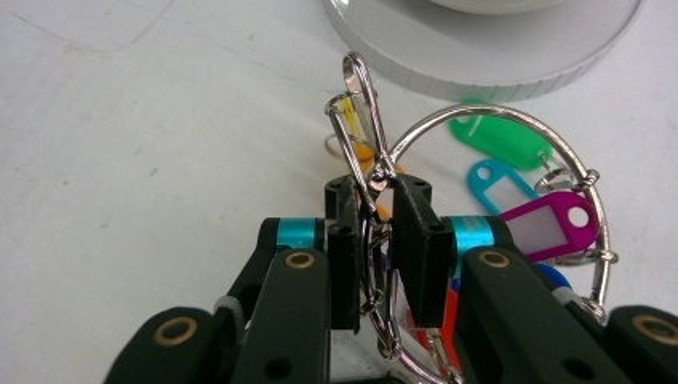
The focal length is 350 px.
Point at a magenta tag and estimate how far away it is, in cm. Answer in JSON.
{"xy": [552, 223], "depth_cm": 9.1}
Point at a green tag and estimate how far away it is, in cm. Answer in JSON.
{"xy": [501, 140], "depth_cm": 16.1}
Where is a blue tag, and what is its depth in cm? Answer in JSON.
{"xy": [496, 181], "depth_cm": 15.8}
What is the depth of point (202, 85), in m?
0.18
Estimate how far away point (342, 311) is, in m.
0.08
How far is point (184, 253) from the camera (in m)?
0.16
